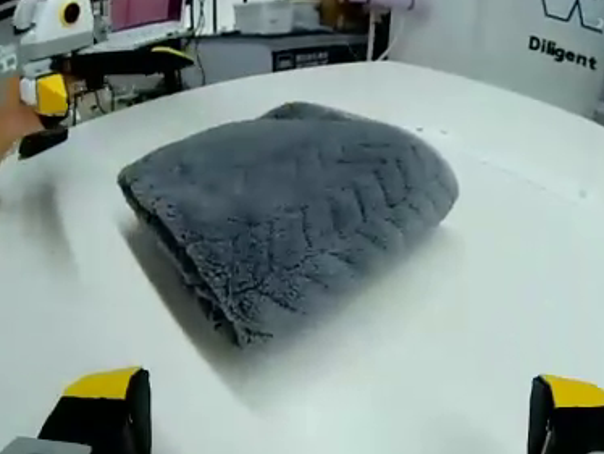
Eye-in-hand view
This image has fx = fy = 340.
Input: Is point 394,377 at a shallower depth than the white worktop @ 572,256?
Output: Yes
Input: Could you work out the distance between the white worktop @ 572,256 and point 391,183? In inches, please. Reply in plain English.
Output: Measured point to point, the white worktop @ 572,256 and point 391,183 are 6.9 inches apart.
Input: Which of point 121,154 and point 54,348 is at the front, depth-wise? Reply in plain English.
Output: In the depth comparison of point 121,154 and point 54,348, the closer one is point 54,348.
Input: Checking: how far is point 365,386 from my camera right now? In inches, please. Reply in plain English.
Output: Point 365,386 is at a depth of 5.8 inches.
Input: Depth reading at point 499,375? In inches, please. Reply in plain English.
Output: From the viewpoint of this photo, point 499,375 is 5.6 inches away.
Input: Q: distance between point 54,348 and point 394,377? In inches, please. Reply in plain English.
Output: As the crow flies, point 54,348 to point 394,377 is 7.6 inches.
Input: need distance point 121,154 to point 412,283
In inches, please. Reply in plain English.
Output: Point 121,154 and point 412,283 are 14.8 inches apart.
